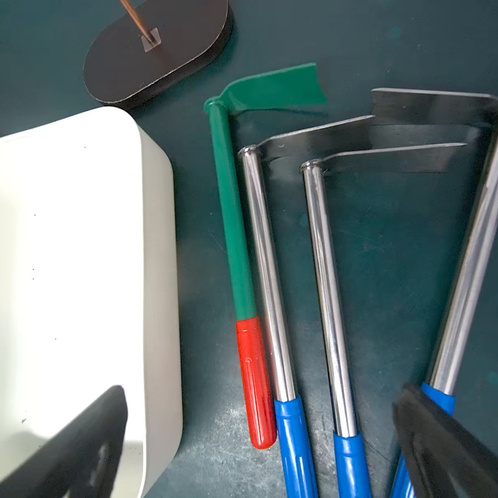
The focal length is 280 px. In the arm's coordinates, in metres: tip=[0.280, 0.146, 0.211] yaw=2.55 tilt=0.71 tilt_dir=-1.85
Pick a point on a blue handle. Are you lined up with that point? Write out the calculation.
Blue handle: pixel (295, 441)
Going straight down, the gripper lands at: (307, 339)
Gap right in the picture ≈ -0.012 m
Gap up in the picture ≈ -0.081 m
Picture right, in the arm's axes = (cos(yaw), sin(yaw)) = (cos(2.55), sin(2.55)) = (-0.830, 0.558)
Picture up, in the arm's axes = (-sin(yaw), cos(yaw)) = (-0.558, -0.830)
Move = gap right × picture right + gap up × picture up = -0.012 × (-0.830, 0.558) + (-0.081) × (-0.558, -0.830) = (0.055, 0.061) m
Goal = tip + move = (0.280, 0.146) + (0.055, 0.061) = (0.335, 0.207) m
Length of the move = √(0.055² + 0.061²) = 0.082 m
Lined up (within 0.02 m)? 0.082 ≥ 0.02, so no
